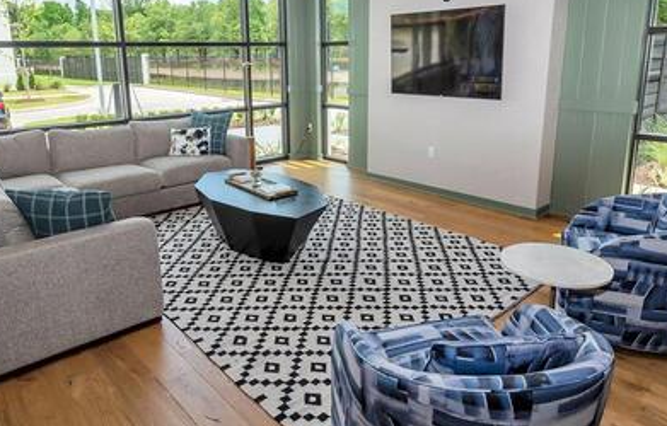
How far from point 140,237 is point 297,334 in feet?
3.36

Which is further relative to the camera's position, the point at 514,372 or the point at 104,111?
the point at 104,111

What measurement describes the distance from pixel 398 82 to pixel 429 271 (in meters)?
2.78

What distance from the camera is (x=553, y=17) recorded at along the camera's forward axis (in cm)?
445

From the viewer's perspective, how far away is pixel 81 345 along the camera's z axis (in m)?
2.72

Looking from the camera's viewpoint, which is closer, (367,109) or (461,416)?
(461,416)

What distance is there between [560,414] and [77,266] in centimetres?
226

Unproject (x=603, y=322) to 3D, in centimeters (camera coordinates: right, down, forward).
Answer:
(139, 57, 274)

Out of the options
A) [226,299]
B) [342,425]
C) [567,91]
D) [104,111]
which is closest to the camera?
[342,425]

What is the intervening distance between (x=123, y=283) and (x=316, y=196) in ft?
5.30

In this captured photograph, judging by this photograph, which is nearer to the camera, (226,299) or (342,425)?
(342,425)

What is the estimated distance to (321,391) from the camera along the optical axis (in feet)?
8.02

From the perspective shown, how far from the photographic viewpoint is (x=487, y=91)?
497 centimetres

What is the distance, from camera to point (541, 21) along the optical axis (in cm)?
450

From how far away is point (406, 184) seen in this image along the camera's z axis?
6006 mm

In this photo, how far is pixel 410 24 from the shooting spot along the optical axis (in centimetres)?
543

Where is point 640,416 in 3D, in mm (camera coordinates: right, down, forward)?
(1335, 885, 2328)

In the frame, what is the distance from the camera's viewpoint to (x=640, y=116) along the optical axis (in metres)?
4.42

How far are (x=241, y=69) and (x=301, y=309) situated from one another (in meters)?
4.42

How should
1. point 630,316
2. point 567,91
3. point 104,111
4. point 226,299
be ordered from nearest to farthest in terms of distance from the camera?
point 630,316 < point 226,299 < point 567,91 < point 104,111

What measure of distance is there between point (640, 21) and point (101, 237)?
170 inches

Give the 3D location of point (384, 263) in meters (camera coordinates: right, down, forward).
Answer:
(0.37, 0.37, 3.85)

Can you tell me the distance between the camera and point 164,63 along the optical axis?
5.95 meters
